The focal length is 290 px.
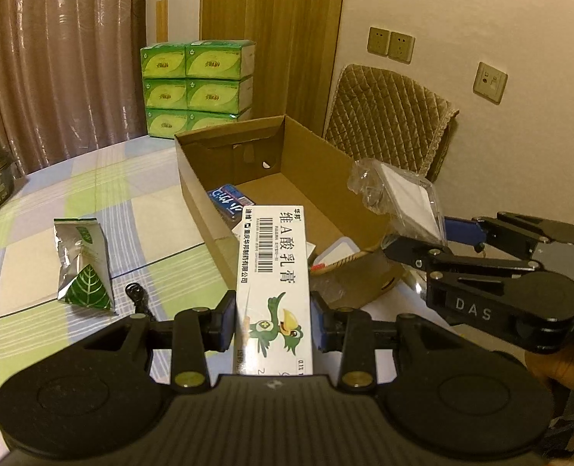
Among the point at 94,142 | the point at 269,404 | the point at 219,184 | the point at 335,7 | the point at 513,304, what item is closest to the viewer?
the point at 269,404

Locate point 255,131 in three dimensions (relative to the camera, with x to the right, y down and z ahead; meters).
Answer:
(-0.055, -0.182, 0.490)

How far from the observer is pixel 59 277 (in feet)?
1.020

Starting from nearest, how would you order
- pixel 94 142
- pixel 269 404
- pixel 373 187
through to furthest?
pixel 269 404
pixel 373 187
pixel 94 142

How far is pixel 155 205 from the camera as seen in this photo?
486 mm

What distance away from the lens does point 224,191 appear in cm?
47.5

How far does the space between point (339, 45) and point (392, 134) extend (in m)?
0.408

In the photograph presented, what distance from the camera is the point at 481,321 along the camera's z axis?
10.8 centimetres

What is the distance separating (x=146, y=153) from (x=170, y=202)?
227 mm

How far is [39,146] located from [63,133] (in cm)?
15.5

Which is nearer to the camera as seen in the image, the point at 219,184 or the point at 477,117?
the point at 219,184

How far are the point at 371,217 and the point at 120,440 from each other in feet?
1.310

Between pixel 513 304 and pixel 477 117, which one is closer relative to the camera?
pixel 513 304

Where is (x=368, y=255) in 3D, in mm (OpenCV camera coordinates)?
(79, 21, 269)

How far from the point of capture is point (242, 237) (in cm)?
16.5

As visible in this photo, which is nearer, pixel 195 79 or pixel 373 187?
pixel 373 187

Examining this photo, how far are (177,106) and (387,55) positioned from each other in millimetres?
643

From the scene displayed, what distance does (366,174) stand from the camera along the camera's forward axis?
20.3 cm

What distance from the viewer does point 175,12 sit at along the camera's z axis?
2.243ft

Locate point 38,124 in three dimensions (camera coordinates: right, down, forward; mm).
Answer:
(-1257, -550, 969)

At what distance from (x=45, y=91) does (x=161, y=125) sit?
1.012 meters

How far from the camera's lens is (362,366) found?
67mm

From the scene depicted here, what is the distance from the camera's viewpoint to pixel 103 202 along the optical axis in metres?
0.476
